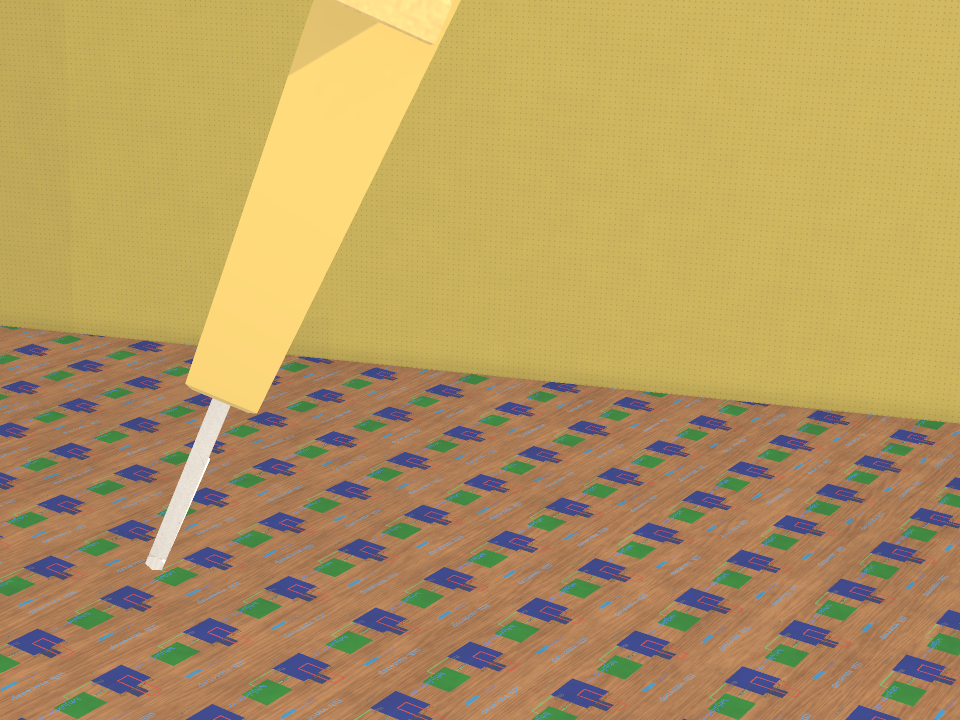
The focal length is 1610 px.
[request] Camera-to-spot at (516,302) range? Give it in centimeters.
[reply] 366
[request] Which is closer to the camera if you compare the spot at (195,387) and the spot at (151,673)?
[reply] spot at (195,387)
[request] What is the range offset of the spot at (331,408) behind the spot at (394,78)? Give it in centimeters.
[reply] 328
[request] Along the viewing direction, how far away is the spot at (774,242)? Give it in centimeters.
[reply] 347
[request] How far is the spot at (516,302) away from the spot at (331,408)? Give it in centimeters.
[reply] 50
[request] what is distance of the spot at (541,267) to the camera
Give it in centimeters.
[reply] 362
